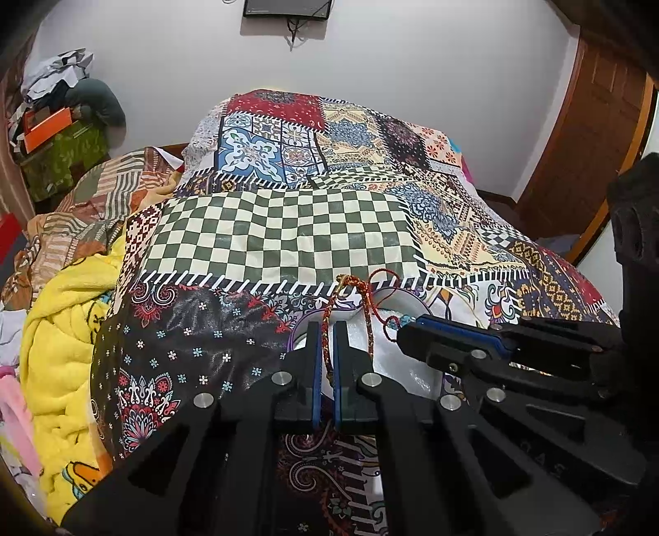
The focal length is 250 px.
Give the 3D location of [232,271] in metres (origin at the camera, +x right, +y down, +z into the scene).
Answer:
(-0.077, 0.005, 0.189)

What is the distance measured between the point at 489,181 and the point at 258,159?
6.591 ft

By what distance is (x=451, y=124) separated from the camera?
1.321 metres

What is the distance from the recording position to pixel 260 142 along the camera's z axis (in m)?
0.434

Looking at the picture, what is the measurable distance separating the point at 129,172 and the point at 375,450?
35.79 inches

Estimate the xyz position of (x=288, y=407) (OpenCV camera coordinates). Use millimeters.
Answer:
(-13, 45, 70)

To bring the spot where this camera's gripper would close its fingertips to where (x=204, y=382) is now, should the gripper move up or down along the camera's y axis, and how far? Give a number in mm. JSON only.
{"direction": "down", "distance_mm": 39}

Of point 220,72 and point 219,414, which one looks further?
point 220,72

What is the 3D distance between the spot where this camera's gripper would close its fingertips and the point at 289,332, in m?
0.054

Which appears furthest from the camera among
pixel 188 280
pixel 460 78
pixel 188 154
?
pixel 460 78

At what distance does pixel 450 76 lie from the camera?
3.475 ft

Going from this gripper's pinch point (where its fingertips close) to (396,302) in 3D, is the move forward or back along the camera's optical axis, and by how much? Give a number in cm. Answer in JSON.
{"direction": "forward", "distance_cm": 4.5}

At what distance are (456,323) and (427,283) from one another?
0.268ft

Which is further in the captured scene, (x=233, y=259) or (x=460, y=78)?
(x=460, y=78)

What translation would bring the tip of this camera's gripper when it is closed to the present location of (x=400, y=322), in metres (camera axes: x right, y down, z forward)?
(0.049, 0.005, 0.040)

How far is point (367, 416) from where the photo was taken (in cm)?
6.5

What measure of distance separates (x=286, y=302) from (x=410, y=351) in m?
0.101

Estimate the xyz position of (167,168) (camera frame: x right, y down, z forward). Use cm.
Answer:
(-51.3, -30.4, 63.0)

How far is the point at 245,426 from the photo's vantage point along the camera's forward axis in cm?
5.7

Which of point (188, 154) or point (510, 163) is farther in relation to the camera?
point (510, 163)

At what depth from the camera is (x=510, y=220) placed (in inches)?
66.44

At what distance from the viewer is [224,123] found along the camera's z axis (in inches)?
16.47

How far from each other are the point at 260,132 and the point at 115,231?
0.438 metres

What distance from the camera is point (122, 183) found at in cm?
55.8

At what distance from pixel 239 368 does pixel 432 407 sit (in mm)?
122

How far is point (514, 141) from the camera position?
1.415m

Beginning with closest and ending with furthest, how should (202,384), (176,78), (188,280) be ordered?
(202,384) → (188,280) → (176,78)
